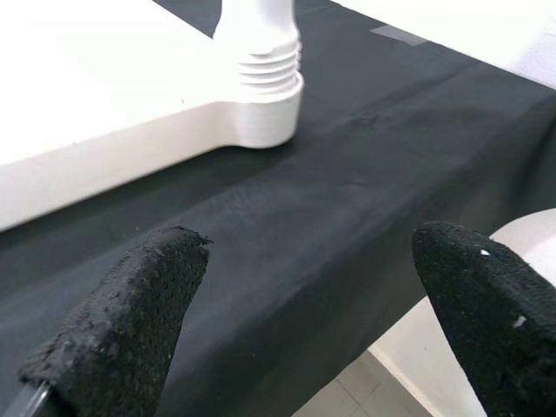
measured depth of point column 38, row 327 (m): 0.151
sensor-to-black cloth located at column 331, row 199 distance (m): 0.219
point column 241, row 79 camera distance (m): 0.216
lens-to-point column 262, row 85 distance (m): 0.217
